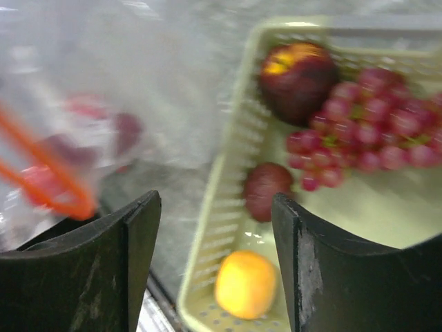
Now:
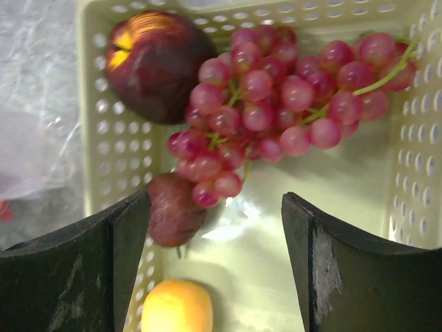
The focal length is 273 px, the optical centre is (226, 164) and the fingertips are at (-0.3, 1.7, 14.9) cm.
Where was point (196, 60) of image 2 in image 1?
[328, 83]
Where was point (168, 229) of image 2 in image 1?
[265, 204]
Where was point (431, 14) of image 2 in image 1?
out of view
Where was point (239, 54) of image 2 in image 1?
[368, 85]
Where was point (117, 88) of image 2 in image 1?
[267, 89]
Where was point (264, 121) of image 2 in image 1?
[374, 137]
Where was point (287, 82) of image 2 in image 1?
[397, 113]
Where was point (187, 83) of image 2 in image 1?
[319, 97]
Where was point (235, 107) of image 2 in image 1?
[355, 122]
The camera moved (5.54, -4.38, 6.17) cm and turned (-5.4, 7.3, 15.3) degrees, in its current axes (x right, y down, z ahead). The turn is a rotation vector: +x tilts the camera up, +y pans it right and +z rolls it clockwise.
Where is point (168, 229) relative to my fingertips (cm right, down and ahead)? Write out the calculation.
Same point in image 1: (265, 204)
Lens distortion: small
Corrected for the turn = (265, 204) rotated by (5.4, -7.3, -15.3) degrees = (236, 171)
Shift in x = 236 - 168 = 68 px
Pixels from centre = 236 - 226 = 10 px
Depth = (focal length * move right - pixels from centre * move ahead) / shift = (273 * 5.54 - 10 * 6.17) / 68 = (1512.42 - 61.7) / 68 = 1450.72 / 68 = 21.3 cm
Right of the camera = (x - centre x) * depth / focal length = (168 - 226) * 21.3 / 273 = -4.5 cm
Down from the camera = (y - centre y) * depth / focal length = (229 - 164) * 21.3 / 273 = 5.1 cm
From the fingertips = (right, down, depth) - fingertips = (-4.5, 5.1, 21.3) - (-0.3, 1.7, 14.9) = (-4.2, 3.4, 6.4) cm
If I closed now, would that point be between the fingertips? no
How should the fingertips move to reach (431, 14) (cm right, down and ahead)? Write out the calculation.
Same point in image 1: out of view, so can't triangulate
Depth by eye: about 13.9 cm
Right of the camera: about 10.6 cm
Down from the camera: about -7.7 cm
From the fingertips = (right, down, depth) - fingertips = (10.6, -7.7, 13.9) - (-0.3, 1.7, 14.9) = (10.9, -9.4, -1.0) cm
If I closed now, would that point be between the fingertips? no
